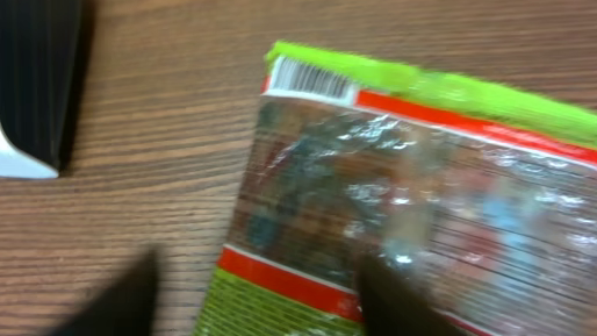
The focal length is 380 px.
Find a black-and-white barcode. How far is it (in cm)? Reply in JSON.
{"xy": [297, 76], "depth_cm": 18.9}
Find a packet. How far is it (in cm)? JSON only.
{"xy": [431, 169], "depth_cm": 17.1}
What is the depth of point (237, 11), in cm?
20.3
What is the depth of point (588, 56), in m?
0.17
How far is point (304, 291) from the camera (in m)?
0.17
